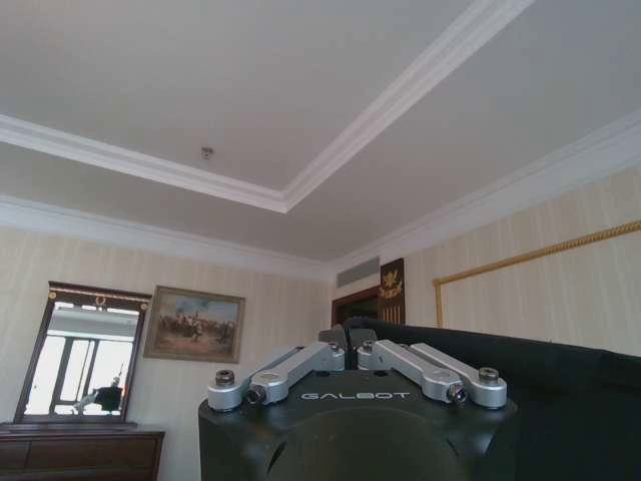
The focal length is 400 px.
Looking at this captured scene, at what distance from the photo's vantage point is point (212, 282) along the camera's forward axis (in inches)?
145.44

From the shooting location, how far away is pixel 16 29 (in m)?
1.70

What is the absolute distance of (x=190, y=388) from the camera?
334.6 centimetres

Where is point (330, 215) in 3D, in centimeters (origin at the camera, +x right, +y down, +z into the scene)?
(6.1, -24.2, 316.4)

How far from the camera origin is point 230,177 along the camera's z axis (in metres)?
2.89

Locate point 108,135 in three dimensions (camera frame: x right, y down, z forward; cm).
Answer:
(-132.1, -68.3, 242.8)

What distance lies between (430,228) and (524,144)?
3.454 ft

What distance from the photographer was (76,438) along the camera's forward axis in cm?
248.7

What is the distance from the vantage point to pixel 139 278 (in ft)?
11.12

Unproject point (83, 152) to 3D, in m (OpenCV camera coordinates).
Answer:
(-1.513, -0.593, 2.486)

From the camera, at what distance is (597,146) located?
2.08 m

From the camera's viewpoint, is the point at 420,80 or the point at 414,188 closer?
the point at 420,80

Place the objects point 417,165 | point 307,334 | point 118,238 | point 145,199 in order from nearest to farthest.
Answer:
point 417,165, point 145,199, point 118,238, point 307,334

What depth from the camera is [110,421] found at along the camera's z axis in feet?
9.73

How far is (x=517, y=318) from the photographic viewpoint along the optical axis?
2294 millimetres

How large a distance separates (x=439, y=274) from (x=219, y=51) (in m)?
2.06

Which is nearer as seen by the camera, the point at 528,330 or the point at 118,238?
the point at 528,330

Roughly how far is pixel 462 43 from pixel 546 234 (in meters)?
1.21

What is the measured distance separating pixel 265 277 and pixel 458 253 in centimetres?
194.6

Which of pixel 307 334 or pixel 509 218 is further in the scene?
pixel 307 334

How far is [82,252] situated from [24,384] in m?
1.04

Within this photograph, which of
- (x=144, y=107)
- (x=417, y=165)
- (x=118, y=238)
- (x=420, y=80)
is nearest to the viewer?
(x=420, y=80)

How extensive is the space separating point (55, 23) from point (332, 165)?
5.043 feet
